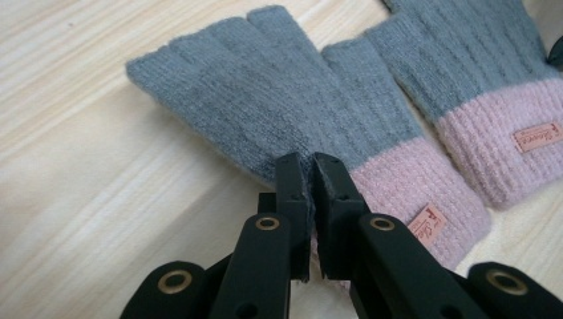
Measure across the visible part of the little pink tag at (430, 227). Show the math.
Actual size: about 1.1 cm
Edges: (418, 215), (438, 235)
Size in the image = sqrt((438 - 418)^2 + (235 - 215)^2) = 28 px
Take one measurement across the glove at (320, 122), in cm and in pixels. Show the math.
Actual size: about 16.4 cm
Edges: (178, 38), (487, 220)
Size in the image = sqrt((487 - 178)^2 + (220 - 38)^2) = 359 px
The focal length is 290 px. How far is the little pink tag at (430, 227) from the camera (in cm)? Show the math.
Depth = focal length * actual size / size in the image = 290 * 1.1 / 28 = 11.4 cm
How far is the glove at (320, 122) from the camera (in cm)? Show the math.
Depth = focal length * actual size / size in the image = 290 * 16.4 / 359 = 13.2 cm
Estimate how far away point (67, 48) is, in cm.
14.5
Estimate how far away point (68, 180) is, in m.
0.13
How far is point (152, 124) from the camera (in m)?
0.14
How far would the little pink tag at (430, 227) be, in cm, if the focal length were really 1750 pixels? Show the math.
Depth = focal length * actual size / size in the image = 1750 * 1.1 / 28 = 68.8 cm
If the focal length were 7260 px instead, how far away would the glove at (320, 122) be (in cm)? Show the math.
Depth = focal length * actual size / size in the image = 7260 * 16.4 / 359 = 331.7 cm
